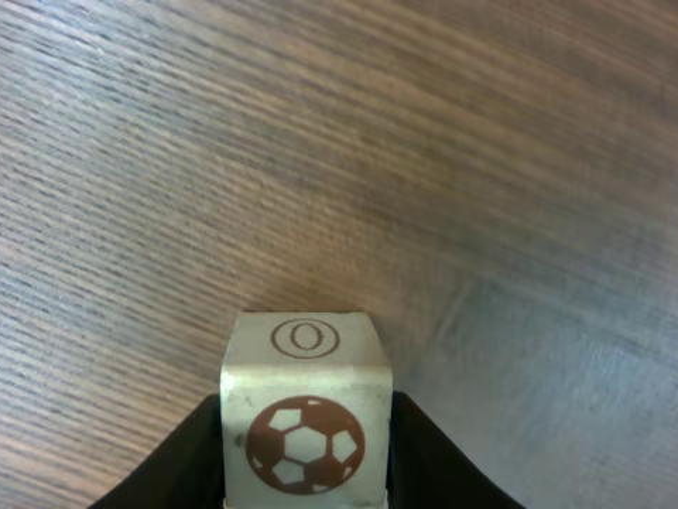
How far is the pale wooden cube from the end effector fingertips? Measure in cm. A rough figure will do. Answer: 2
